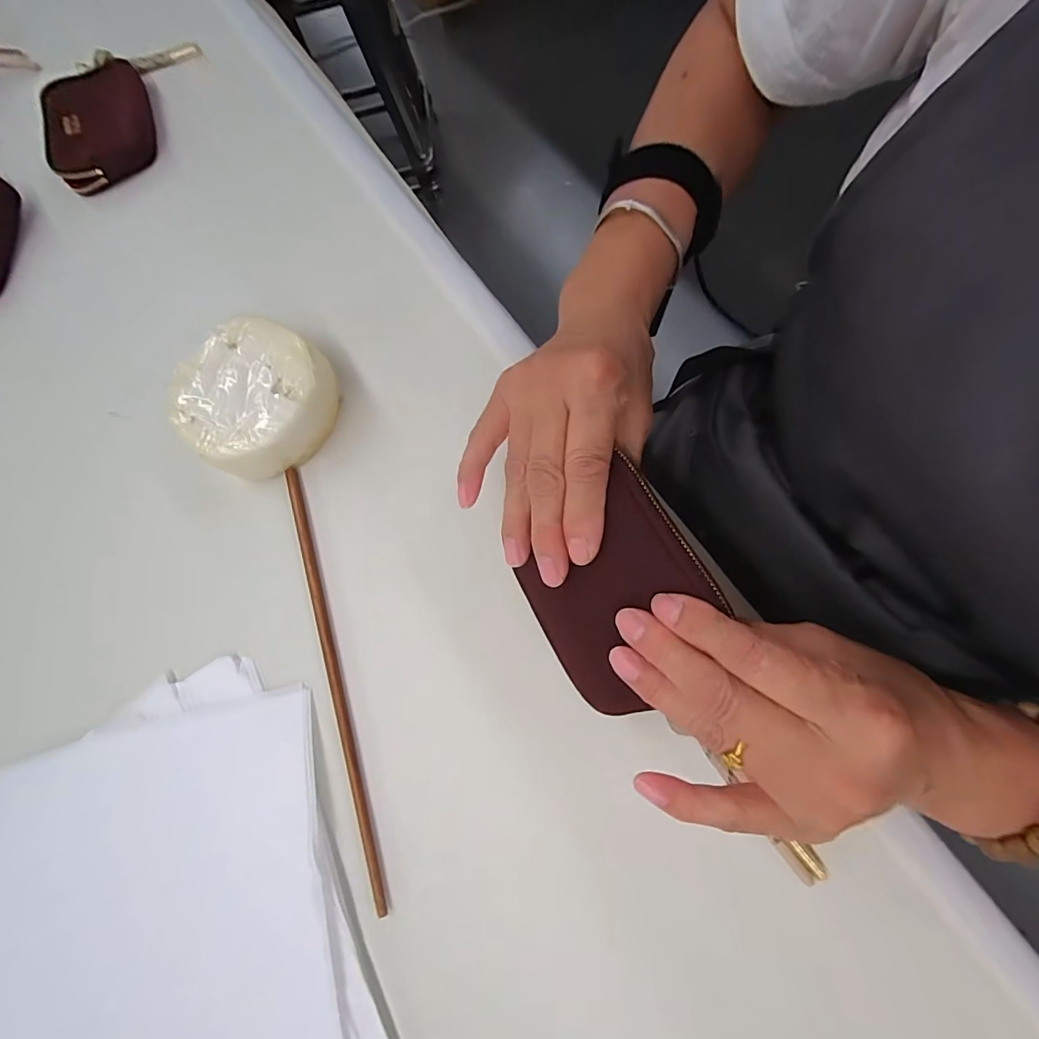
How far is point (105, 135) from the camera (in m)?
0.385
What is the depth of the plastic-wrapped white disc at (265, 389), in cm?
29.5
